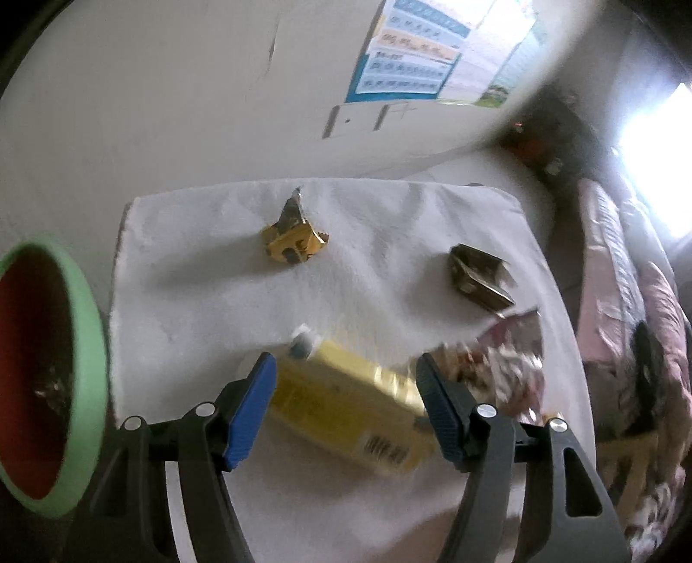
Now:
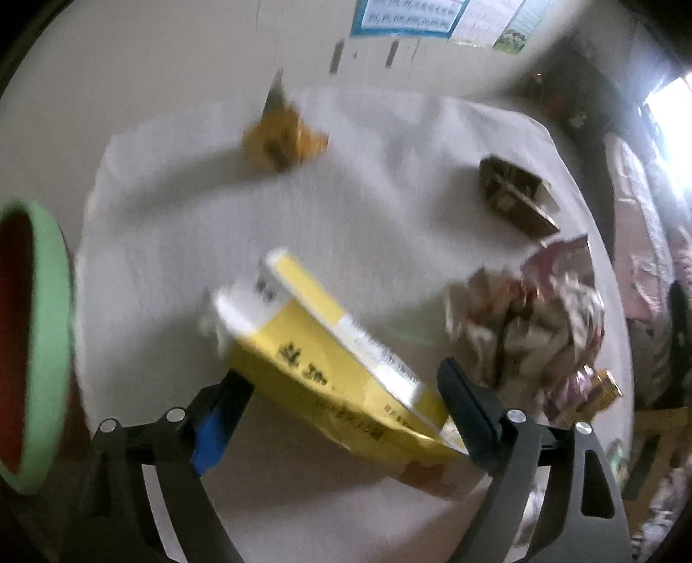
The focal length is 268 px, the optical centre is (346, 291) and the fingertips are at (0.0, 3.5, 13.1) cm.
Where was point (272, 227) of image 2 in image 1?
[284, 311]
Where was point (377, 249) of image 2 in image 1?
[364, 330]
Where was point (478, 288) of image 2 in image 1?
[437, 360]
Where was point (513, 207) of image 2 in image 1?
[473, 289]
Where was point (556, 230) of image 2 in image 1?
[511, 304]
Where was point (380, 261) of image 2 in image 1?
[366, 341]
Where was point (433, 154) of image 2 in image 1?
[411, 243]
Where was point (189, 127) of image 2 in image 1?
[208, 208]
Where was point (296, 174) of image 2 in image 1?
[302, 267]
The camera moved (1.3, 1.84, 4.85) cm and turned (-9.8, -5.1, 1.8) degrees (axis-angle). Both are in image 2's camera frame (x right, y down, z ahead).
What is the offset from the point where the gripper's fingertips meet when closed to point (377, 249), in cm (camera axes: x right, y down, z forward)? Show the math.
In image 1: (364, 330)
Lens distortion: small
With the camera's turn undone = (364, 330) rotated by (9.8, 5.1, -1.8) degrees = (388, 283)
Shift in y = 283 − 249 = 34 px
Pixels from centre = 283 − 291 = -8 px
Depth = (focal length × move down − pixels from centre × move ahead) / shift = (268 × 1.84 − (-8) × 4.85) / 34 = (493.12 − (-38.8)) / 34 = 531.92 / 34 = 15.6 cm
Right of the camera = (x − centre x) × depth / focal length = (377 − 346) × 15.6 / 268 = 1.8 cm
Down from the camera = (y − centre y) × depth / focal length = (249 − 291) × 15.6 / 268 = -2.4 cm
Offset = (right, down, depth) − fingertips = (1.8, -2.4, 15.6) − (0.0, 3.5, 13.1) = (1.8, -5.9, 2.5) cm
Between the fingers? no
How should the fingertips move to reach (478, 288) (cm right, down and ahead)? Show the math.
In image 1: (437, 360)
Lens distortion: too large to triangulate
Depth by eye ≈ 13.6 cm
Right of the camera ≈ 7.3 cm
Down from the camera ≈ -0.2 cm
Offset = (right, down, depth) − fingertips = (7.3, -0.2, 13.6) − (0.0, 3.5, 13.1) = (7.3, -3.7, 0.5) cm
Between the fingers? no
